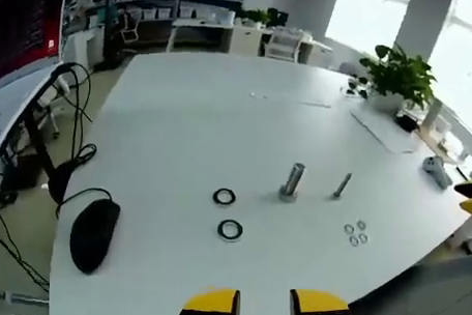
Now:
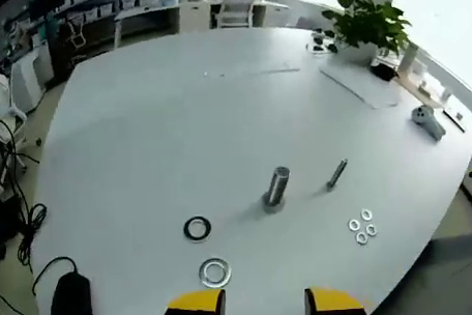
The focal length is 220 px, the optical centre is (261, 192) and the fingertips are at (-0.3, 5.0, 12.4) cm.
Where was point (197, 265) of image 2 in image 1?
[217, 222]
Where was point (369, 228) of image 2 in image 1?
[362, 235]
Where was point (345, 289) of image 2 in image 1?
[332, 290]
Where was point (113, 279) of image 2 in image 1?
[140, 216]
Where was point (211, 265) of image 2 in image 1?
[229, 224]
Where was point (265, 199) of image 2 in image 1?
[282, 190]
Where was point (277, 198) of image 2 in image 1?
[292, 190]
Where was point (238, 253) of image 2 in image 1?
[253, 223]
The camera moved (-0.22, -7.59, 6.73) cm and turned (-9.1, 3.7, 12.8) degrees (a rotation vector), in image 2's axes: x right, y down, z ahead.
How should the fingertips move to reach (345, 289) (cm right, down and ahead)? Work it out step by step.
Same point in image 1: (332, 290)
Lens distortion: too large to triangulate
Depth ≈ 24.6 cm
Right of the camera ≈ 10.7 cm
Down from the camera ≈ 12.3 cm
Offset = (right, down, depth) − fingertips = (10.7, 12.3, 24.6) − (-0.3, 5.0, 12.4) = (11.0, 7.3, 12.2) cm
Would the fingertips close on that exact spot? no
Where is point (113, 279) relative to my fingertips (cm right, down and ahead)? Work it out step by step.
Same point in image 1: (140, 216)
Lens distortion: too large to triangulate
Depth ≈ 21.1 cm
Right of the camera ≈ -18.3 cm
Down from the camera ≈ 10.7 cm
Offset = (right, down, depth) − fingertips = (-18.3, 10.7, 21.1) − (-0.3, 5.0, 12.4) = (-18.0, 5.7, 8.7) cm
Would the fingertips close on that exact spot? no
